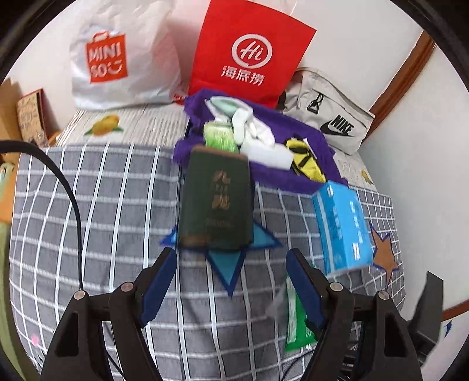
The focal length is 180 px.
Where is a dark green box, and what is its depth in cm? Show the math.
Location: (217, 202)
Endpoints: (180, 196), (252, 200)
Size in the image = √((252 − 180)² + (200 − 196)²) = 72 px
Actual size ≈ 8.0 cm
Depth = focal length × actual size ÷ size in the image = 180 × 8.0 ÷ 72 = 20.0 cm
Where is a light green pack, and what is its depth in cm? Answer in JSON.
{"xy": [218, 135], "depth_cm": 28.1}
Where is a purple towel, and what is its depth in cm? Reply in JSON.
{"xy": [293, 176], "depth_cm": 28.5}
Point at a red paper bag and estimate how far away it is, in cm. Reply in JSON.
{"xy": [249, 53], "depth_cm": 27.8}
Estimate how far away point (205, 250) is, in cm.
22.2
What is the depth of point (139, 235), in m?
0.20
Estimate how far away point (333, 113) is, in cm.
39.0
